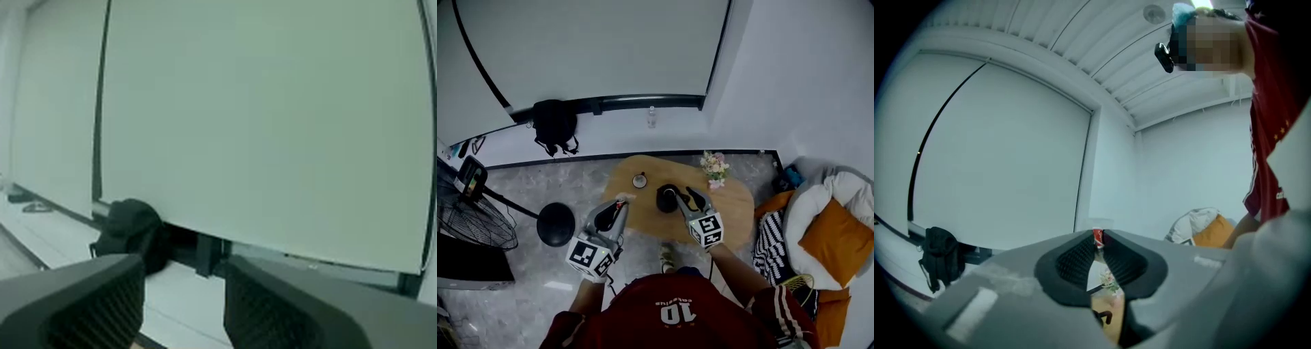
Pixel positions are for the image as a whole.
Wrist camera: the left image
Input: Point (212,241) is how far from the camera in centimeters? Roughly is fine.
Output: 119 centimeters.
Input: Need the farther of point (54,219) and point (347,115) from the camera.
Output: Point (54,219).
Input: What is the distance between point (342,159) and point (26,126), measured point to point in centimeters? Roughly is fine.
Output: 273 centimeters.
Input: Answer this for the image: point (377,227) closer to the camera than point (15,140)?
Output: Yes.
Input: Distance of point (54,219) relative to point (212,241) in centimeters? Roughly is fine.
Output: 140 centimeters.
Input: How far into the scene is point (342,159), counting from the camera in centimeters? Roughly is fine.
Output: 89 centimeters.
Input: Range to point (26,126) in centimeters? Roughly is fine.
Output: 210 centimeters.
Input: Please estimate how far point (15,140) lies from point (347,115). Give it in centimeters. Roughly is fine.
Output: 305 centimeters.
